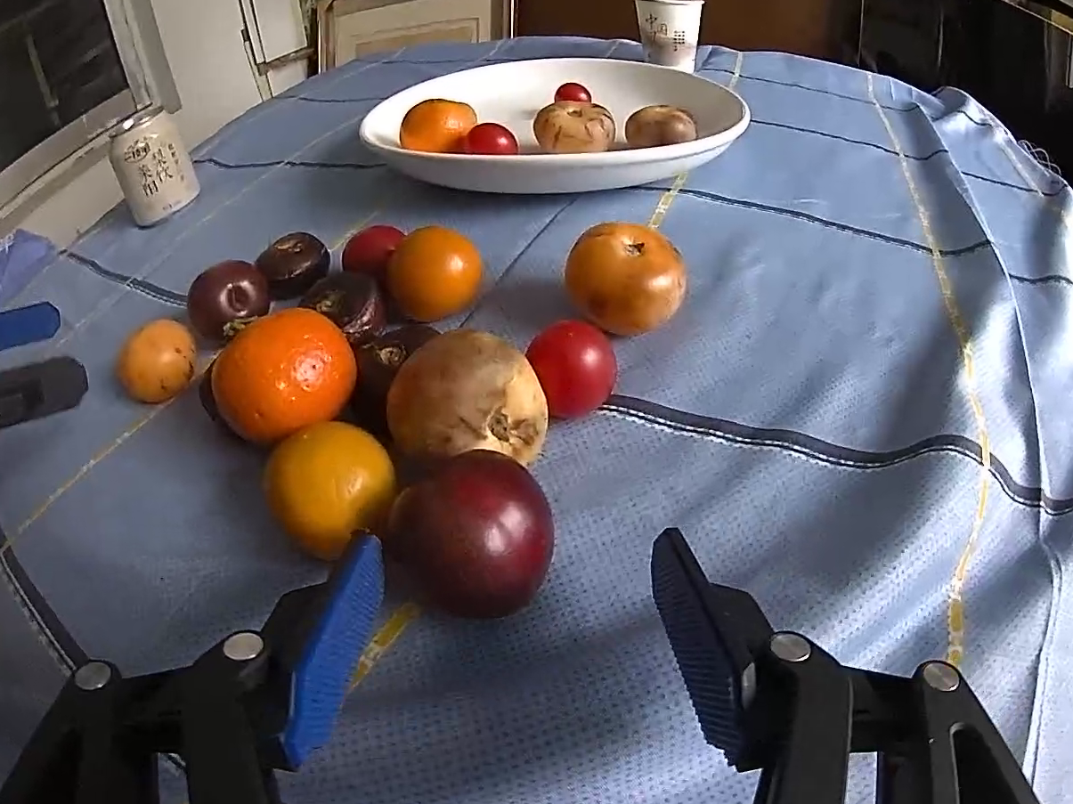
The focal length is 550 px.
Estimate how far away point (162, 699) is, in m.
0.062
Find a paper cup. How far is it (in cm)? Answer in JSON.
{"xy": [667, 20], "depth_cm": 43.9}
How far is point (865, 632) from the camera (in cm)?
11.2
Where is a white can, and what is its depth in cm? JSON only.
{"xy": [152, 165], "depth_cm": 33.2}
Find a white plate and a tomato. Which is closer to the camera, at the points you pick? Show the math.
White plate: pixel (504, 93), depth: about 40.7 cm
Tomato: pixel (573, 358), depth: about 16.7 cm
Comparison: 16.7 < 40.7
Closer to the camera: tomato
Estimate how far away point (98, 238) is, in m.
0.374
